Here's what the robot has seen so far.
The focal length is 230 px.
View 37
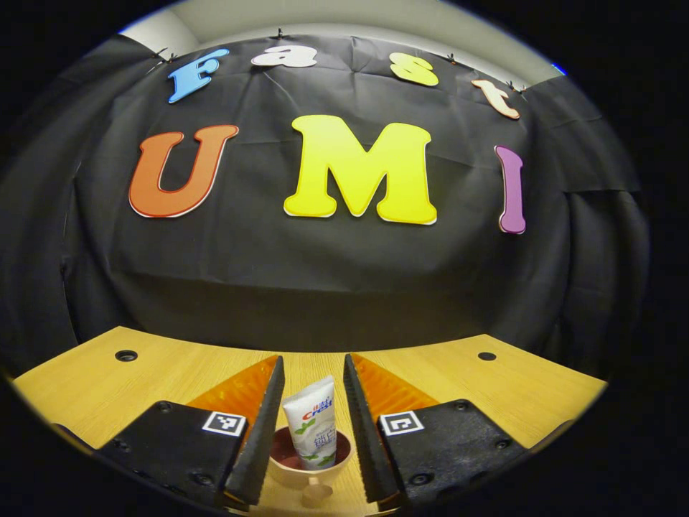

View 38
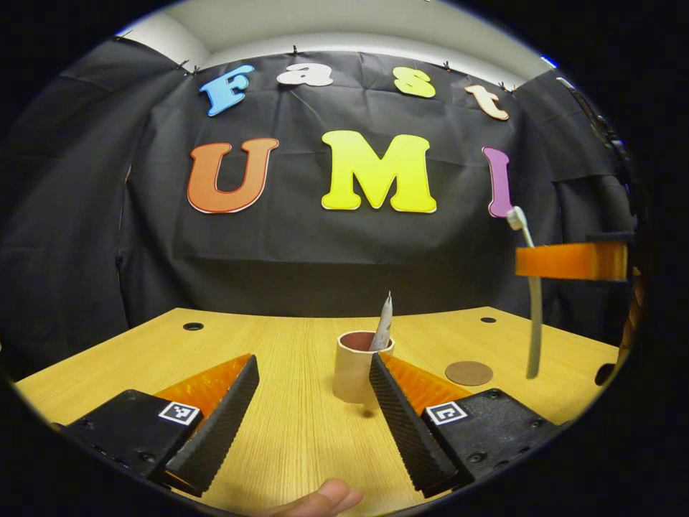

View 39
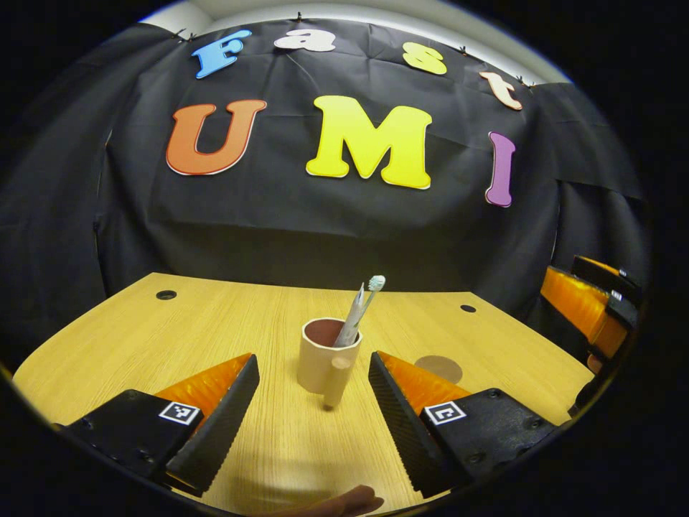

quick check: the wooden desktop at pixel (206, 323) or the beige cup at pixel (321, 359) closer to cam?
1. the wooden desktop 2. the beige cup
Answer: 2
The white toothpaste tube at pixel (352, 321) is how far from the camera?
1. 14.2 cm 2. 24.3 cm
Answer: 2
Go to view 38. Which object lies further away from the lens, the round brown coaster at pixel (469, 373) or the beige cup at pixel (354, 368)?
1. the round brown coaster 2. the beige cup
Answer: 1
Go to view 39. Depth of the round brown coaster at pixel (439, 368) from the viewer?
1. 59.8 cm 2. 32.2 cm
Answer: 2
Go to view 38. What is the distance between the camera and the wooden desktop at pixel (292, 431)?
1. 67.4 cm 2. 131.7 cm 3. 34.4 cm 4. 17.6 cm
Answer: 4
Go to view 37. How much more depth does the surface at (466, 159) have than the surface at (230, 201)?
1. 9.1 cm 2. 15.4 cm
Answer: 1
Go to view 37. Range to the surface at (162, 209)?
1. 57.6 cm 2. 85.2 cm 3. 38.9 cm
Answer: 3
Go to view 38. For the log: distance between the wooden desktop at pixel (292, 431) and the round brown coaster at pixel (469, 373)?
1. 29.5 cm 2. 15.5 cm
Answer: 1
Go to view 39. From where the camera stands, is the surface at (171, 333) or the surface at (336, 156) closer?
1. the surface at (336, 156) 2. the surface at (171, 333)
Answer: 2
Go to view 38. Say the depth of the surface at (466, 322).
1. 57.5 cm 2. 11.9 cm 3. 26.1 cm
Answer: 1
